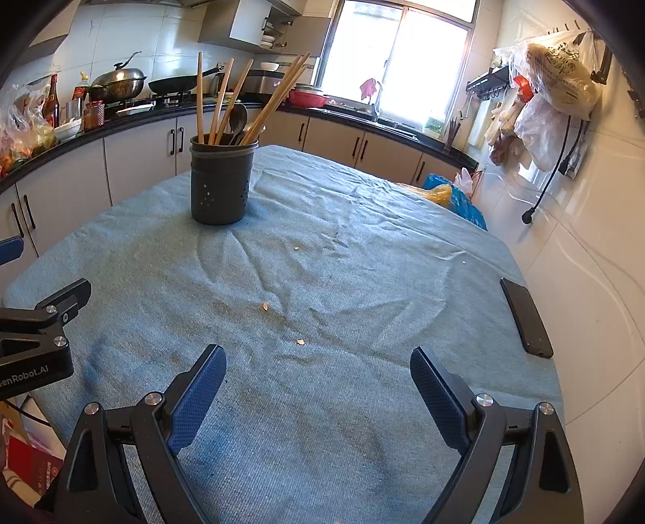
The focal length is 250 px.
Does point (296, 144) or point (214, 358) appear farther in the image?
point (296, 144)

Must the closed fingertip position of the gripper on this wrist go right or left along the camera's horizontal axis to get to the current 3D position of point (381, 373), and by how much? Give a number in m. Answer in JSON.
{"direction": "right", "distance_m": 0.050}

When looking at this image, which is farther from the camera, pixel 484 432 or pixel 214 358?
pixel 214 358

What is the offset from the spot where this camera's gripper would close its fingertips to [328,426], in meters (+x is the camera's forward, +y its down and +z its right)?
(0.014, 0.062, 0.006)

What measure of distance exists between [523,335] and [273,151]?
2.121ft

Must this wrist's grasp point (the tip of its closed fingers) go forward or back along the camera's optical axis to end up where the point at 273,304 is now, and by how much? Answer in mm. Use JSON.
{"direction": "forward", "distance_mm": 83}

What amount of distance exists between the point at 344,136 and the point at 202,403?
1.574 m

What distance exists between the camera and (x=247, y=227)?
0.288 meters

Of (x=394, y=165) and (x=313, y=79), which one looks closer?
(x=394, y=165)

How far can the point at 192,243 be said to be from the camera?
0.245 metres

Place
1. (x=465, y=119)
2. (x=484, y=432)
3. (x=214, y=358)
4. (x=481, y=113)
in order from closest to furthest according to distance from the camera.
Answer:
(x=484, y=432) → (x=214, y=358) → (x=481, y=113) → (x=465, y=119)

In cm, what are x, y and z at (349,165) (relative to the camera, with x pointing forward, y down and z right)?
(144.1, -71.7, 20.0)

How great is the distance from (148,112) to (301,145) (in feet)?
3.294

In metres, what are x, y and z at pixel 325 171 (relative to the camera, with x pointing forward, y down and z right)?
(0.518, -0.238, 0.018)

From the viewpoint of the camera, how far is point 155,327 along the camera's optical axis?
0.531 ft

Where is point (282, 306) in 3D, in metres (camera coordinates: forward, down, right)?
(0.213, 0.024, -0.031)

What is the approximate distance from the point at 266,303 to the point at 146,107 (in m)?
1.105

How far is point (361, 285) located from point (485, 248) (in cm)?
37.2

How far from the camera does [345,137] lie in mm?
1341

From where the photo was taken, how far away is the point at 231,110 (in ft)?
0.831

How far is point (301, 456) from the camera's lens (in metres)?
0.124

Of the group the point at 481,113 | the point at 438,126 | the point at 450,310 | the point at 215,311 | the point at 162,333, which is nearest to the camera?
the point at 162,333

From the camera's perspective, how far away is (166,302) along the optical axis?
7.21 inches

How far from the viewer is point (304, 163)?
0.525m

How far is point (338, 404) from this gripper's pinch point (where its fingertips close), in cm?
6.0

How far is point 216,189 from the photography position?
24.7 centimetres

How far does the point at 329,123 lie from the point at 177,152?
908 mm
